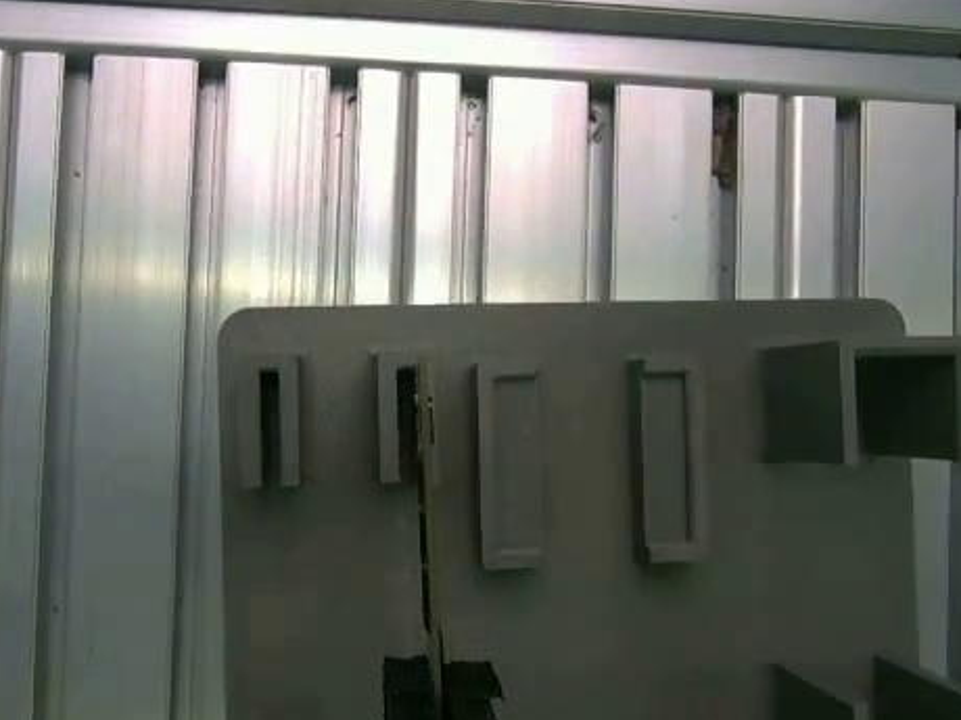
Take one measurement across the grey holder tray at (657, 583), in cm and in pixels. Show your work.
Physical span ≈ 20.4 cm
Edges: (227, 576), (912, 566)
Apparent span = √((912 − 227)² + (576 − 566)²) = 685 px
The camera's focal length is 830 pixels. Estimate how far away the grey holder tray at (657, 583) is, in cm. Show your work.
Distance from the camera = focal length × physical span ÷ apparent span = 830 × 20.4 ÷ 685 = 24.7 cm
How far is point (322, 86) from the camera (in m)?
0.251
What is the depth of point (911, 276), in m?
0.258
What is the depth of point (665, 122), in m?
0.255
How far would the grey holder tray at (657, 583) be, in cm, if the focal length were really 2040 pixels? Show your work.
Distance from the camera = focal length × physical span ÷ apparent span = 2040 × 20.4 ÷ 685 = 60.8 cm
